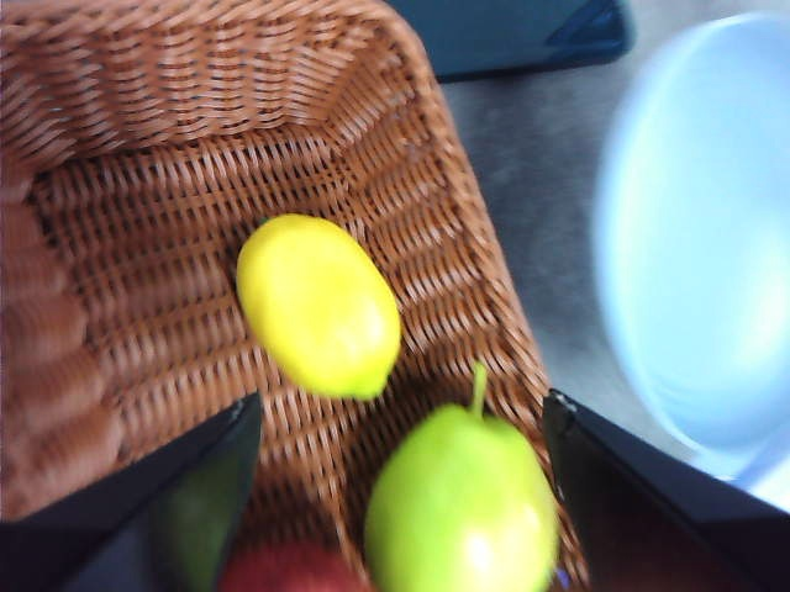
Which direction, left or right, would you tug the wicker basket at 147,160 to get it farther from the middle of the image?
Left.

Suppose the lens faces north horizontally: is the wicker basket at 147,160 more to the west or east of the image centre?
West.

